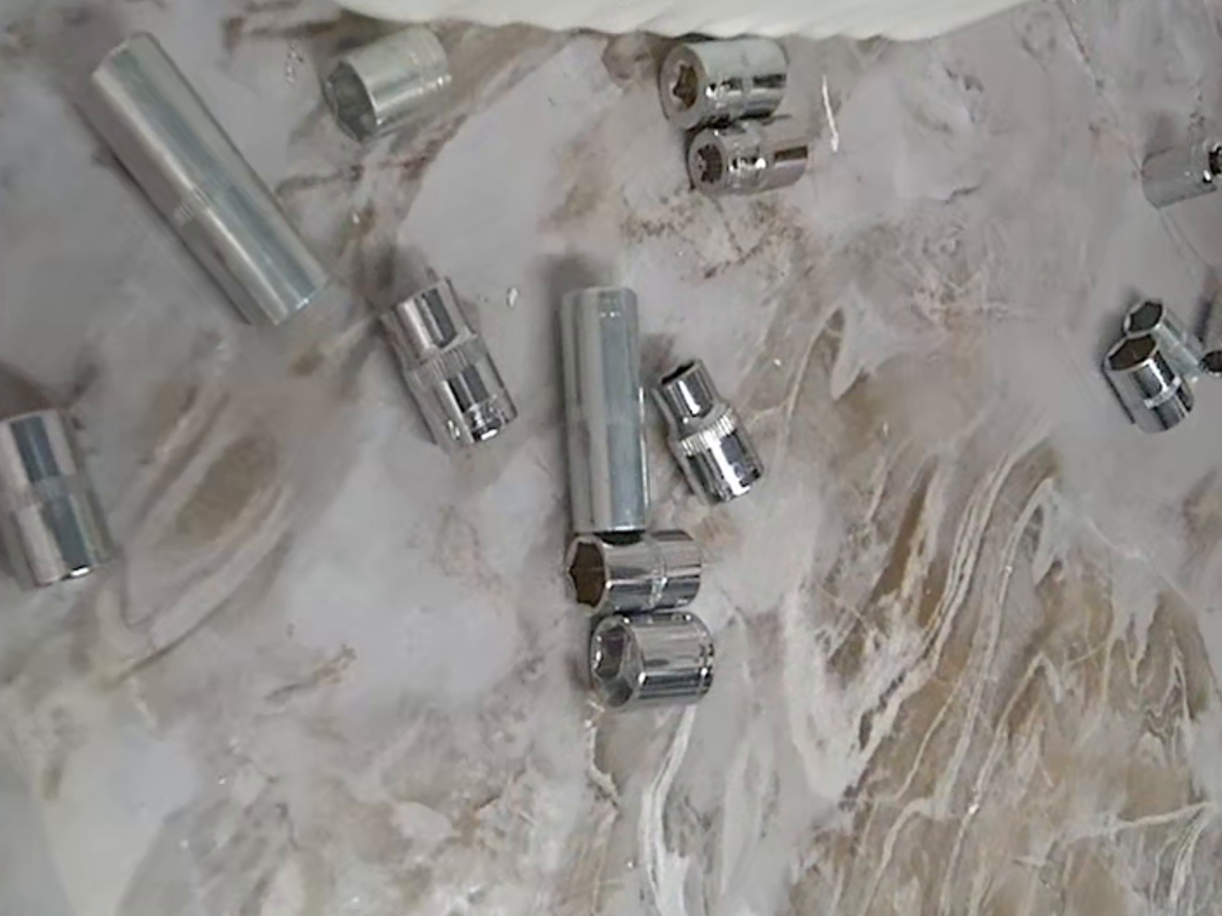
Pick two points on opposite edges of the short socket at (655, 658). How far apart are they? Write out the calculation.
Real size ≈ 2.7 cm
Opposite edges: (587, 661), (714, 657)
Apparent size = √((714 - 587)² + (661 - 657)²) = 127 px
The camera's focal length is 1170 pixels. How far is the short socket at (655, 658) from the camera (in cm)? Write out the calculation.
Distance = focal length · real size / apparent size = 1170 · 2.7 / 127 = 24.9 cm
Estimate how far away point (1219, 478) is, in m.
0.400
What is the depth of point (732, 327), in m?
0.278
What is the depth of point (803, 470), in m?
0.291
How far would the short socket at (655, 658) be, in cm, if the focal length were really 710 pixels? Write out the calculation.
Distance = focal length · real size / apparent size = 710 · 2.7 / 127 = 15.1 cm
